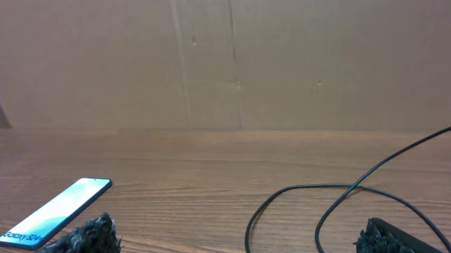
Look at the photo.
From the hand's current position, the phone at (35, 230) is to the left.
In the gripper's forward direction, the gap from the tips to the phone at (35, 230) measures 0.20 meters.
